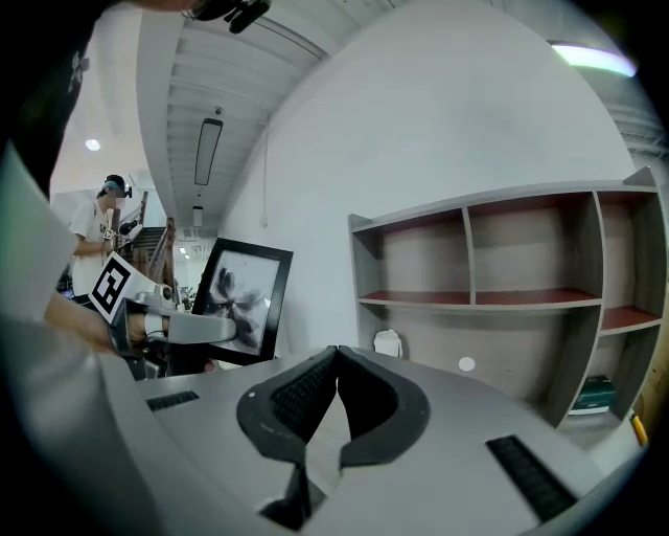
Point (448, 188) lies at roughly 15.0 inches from the camera.
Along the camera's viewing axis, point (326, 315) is 31.5 inches out.
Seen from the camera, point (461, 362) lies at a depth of 14.4 inches.
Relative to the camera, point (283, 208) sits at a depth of 41.2 inches.
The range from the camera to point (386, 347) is 18.8 inches.
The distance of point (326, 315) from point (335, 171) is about 28.5 inches.
